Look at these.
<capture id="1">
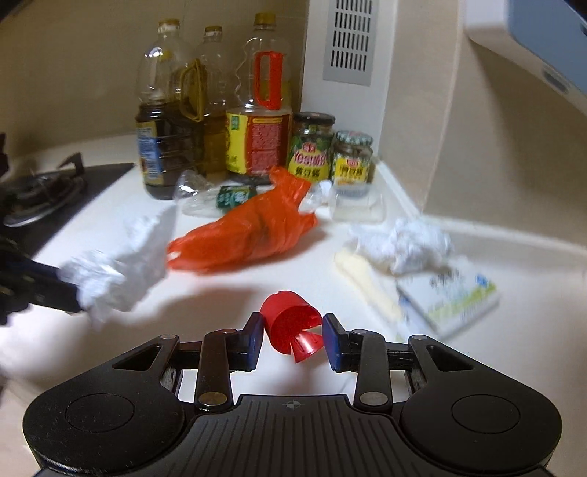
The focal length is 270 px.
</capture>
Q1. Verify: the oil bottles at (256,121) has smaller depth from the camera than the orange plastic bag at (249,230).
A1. nope

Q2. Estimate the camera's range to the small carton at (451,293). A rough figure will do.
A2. 9 in

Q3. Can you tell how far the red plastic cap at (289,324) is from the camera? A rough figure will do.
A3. 5 in

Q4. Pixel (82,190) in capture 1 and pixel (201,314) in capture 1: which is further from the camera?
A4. pixel (82,190) in capture 1

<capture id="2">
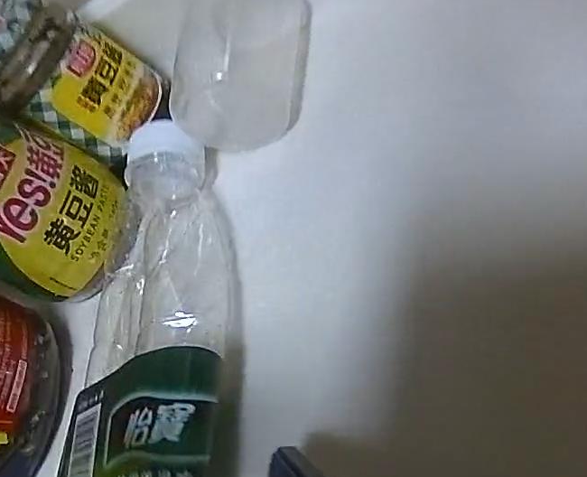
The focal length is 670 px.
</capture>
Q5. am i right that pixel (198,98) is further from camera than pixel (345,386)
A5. yep

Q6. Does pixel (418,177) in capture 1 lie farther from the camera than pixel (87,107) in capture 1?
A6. nope

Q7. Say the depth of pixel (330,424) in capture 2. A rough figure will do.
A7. 7 in

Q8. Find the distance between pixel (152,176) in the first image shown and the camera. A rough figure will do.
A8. 15 in

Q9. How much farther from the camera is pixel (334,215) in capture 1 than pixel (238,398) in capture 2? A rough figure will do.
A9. 6 in

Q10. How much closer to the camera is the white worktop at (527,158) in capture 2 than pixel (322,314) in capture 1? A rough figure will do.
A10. 2 in

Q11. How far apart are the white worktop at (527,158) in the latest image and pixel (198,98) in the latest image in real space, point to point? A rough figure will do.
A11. 7 in

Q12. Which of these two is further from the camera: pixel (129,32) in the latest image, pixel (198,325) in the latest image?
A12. pixel (129,32) in the latest image

